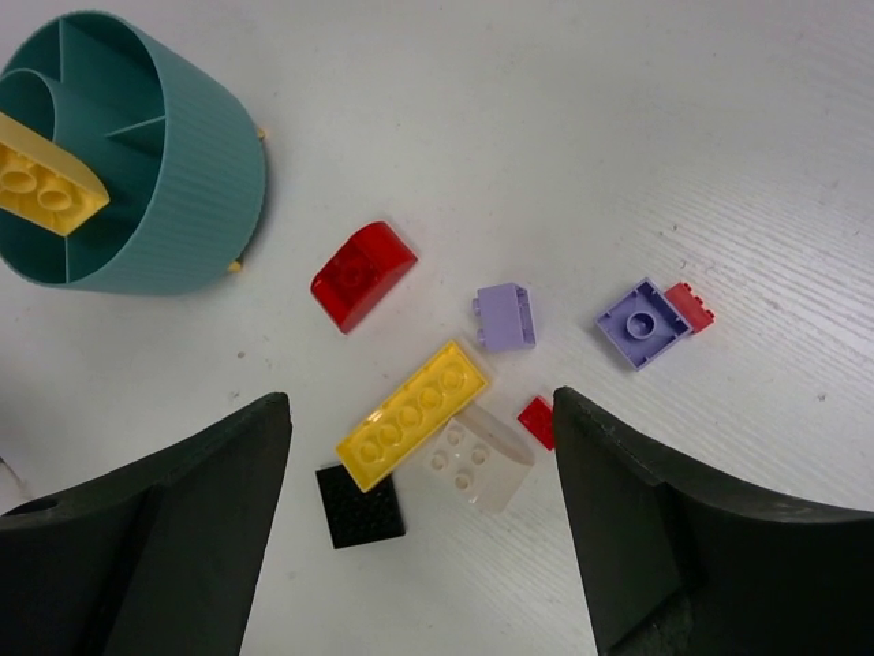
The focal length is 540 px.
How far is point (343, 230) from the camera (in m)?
0.33
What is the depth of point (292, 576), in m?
0.34
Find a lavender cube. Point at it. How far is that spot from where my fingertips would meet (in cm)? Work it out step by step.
Where the fingertips would meet: pixel (420, 402), depth: about 14.9 cm
Lavender cube: pixel (642, 324), depth: about 25.1 cm
Forward = object depth - fingertip depth = 25.1 - 14.9 = 10.2 cm
Right of the fingertips: about 10.0 cm
Down from the fingertips: about -2.3 cm
Distance = sqrt(forward^2 + right^2 + down^2) = sqrt(10.2^2 + 10.0^2 + (-2.3)^2) = 14.5 cm
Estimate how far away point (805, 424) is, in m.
0.24
